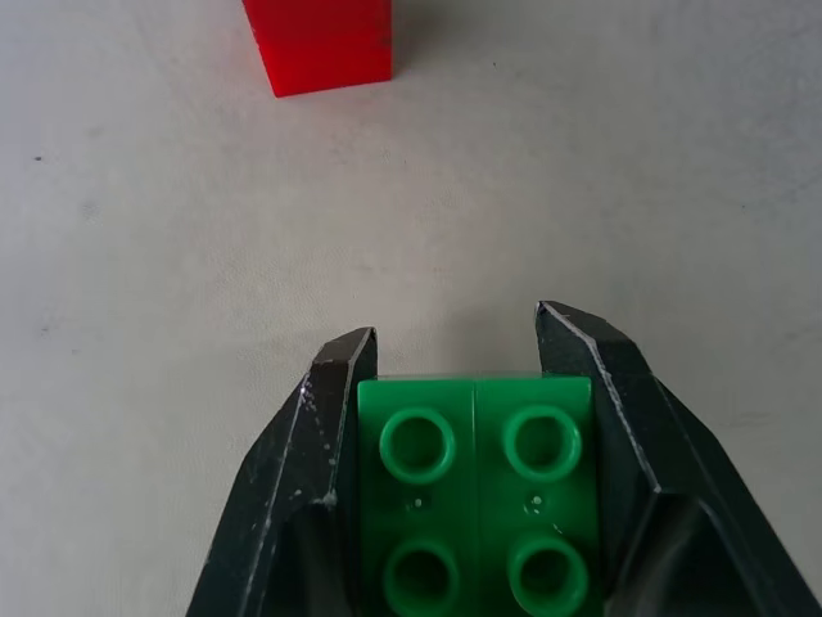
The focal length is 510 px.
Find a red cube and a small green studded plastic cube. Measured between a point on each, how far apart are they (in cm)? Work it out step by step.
Red cube: at (317, 44), depth ≈ 11.8 cm
Small green studded plastic cube: at (478, 474), depth ≈ 6.9 cm
Offset across the image ≈ 9.0 cm
Depth offset = 11.8 - 6.9 = 4.9 cm
Total distance = √(offset across the image² + depth offset²) = √(9.0² + 4.9²) = 10.2 cm
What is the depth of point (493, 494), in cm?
6.9
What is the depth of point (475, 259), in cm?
12.0
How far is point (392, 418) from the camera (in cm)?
6.8
